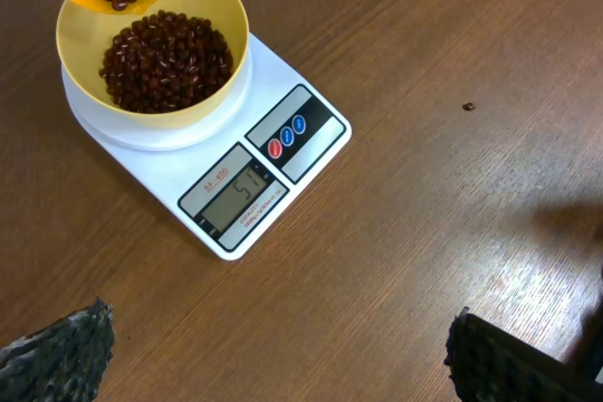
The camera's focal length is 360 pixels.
left/right distance from the fingertips to the scale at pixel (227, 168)
In centimeters, please.
left 4.5
the bowl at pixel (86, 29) less than 50 centimetres from the end effector fingertips
Answer yes or no.
yes
Ignoring left-right and up-down, how far ahead of the fingers along the approach axis is the scale, in centimeters? Digits only.
19.1
